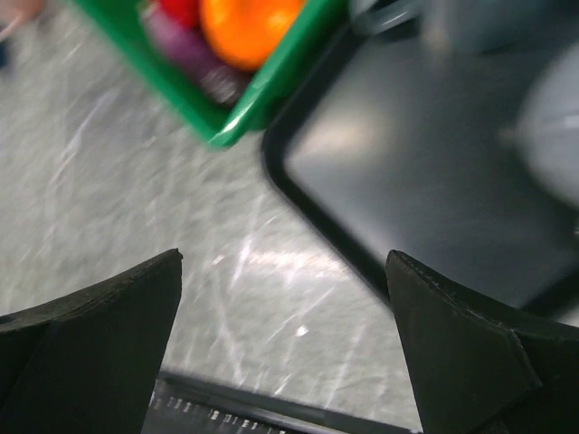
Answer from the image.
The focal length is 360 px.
Compute the depth of the black tray at (425, 181) in camera coordinates. Use a full sentence.
The scene depth at the black tray at (425, 181) is 26.4 cm.
whether point (15, 354) is farther from the viewer than point (346, 55)
Reply YES or NO.
NO.
Given point (487, 134) and point (52, 181), return the one closer to the camera. Use a full sentence.
From the camera's viewpoint, the closer of point (487, 134) and point (52, 181) is point (487, 134).
Point (453, 413) and point (235, 154): which is further from the camera? Use a full sentence.
Out of point (453, 413) and point (235, 154), the one further from the camera is point (235, 154).
I'd like the distance from the camera to point (58, 136). Tell me briefly.
Point (58, 136) lies at roughly 42.6 cm from the camera.
how far is it the black tray at (425, 181) to point (52, 181)
Use a full sentence.
The Euclidean distance from the black tray at (425, 181) to point (52, 181) measures 44.0 cm.
what is distance between point (346, 55) and point (453, 413)
Tell me briefly.
The estimated distance from point (453, 413) to point (346, 55) is 24.9 cm.
